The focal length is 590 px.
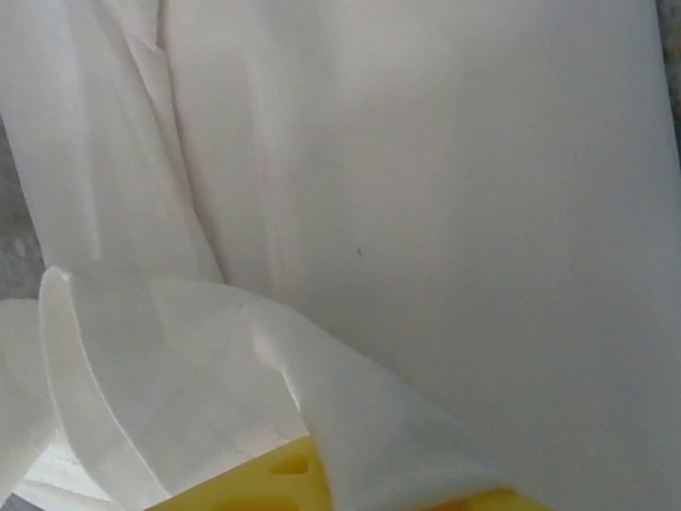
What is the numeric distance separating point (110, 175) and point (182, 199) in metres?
0.050

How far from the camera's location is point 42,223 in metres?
0.301

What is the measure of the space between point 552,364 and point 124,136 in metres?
0.182

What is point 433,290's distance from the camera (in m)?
0.167

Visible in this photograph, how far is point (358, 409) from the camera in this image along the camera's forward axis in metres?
0.085

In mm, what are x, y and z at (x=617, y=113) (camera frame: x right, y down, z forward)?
(60, -31, 127)

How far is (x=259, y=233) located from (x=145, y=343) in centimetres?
8.4

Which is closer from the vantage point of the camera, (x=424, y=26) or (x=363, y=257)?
(x=424, y=26)

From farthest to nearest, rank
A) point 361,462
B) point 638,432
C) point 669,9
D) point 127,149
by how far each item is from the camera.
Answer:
point 127,149 > point 638,432 > point 669,9 > point 361,462

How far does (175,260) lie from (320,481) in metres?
0.169

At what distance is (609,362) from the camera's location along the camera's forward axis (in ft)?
0.464

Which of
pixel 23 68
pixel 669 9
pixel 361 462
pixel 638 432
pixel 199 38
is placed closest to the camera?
pixel 361 462

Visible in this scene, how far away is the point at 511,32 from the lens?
0.445 ft

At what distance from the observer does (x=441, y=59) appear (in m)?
0.148

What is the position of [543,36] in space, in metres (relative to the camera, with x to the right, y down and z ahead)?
(0.046, -0.050, 0.132)

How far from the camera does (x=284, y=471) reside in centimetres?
8.0

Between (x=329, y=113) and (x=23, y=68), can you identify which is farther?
(x=23, y=68)

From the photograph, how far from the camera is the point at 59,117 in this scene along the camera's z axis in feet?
0.868

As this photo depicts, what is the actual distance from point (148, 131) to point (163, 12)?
4.4 centimetres

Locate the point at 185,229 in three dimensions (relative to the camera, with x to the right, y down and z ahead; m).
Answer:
(-0.059, -0.010, 0.221)

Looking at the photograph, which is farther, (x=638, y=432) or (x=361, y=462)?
(x=638, y=432)

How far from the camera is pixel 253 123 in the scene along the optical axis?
0.192 meters

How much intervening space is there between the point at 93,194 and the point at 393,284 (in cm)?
15.7
